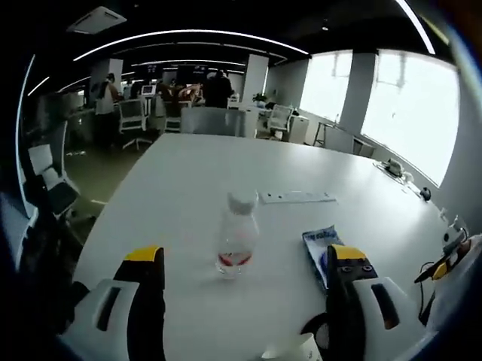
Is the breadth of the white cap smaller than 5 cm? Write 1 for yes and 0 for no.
1
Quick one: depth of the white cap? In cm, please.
The white cap sits about 15.7 cm away.
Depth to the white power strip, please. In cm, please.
Somewhere near 49.2 cm.
